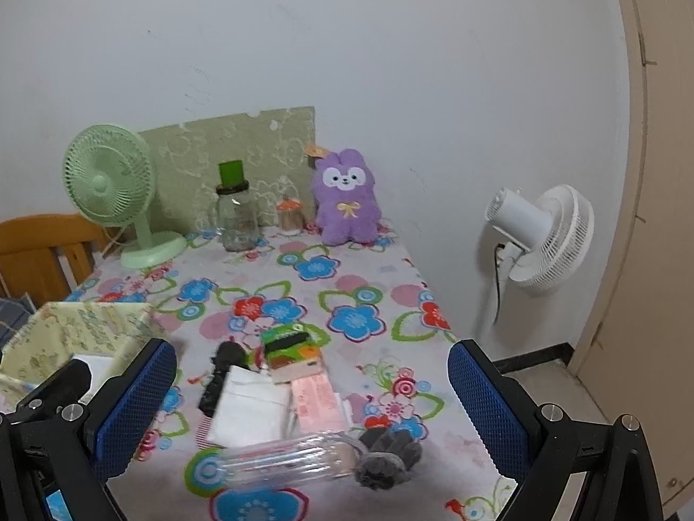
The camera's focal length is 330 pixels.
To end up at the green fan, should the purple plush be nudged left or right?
left
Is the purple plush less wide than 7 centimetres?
Nope
